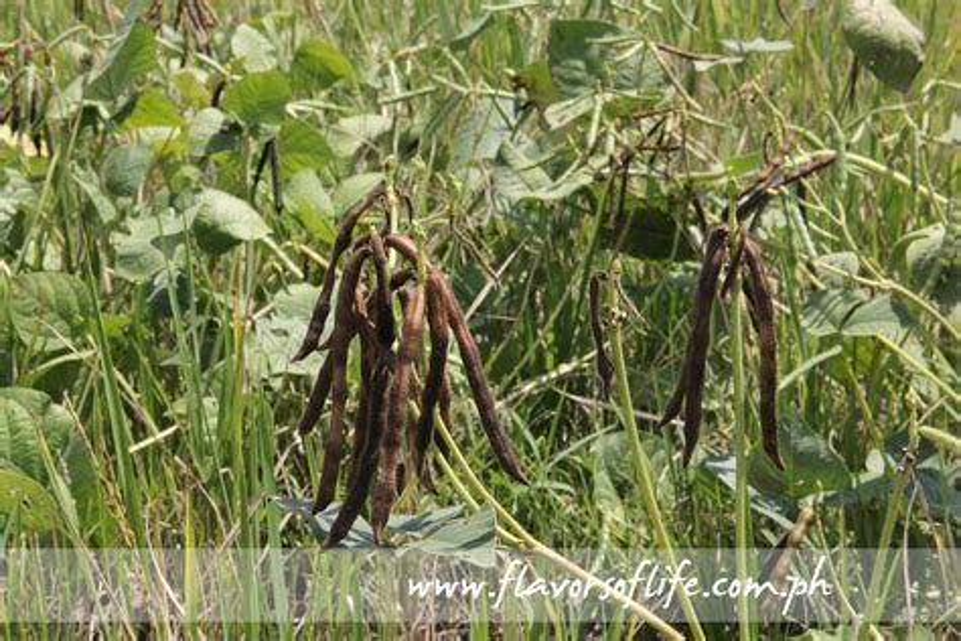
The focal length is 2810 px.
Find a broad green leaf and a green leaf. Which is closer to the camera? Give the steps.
Broad green leaf: pixel (599, 61), depth ≈ 141.6 cm
Green leaf: pixel (854, 315), depth ≈ 125.5 cm
Compare the depths: 125.5 < 141.6
Closer: green leaf
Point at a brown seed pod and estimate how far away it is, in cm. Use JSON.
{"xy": [339, 376], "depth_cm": 98.8}
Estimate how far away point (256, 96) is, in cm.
145.5
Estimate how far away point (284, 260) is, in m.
1.413
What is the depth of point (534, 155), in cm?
149.8
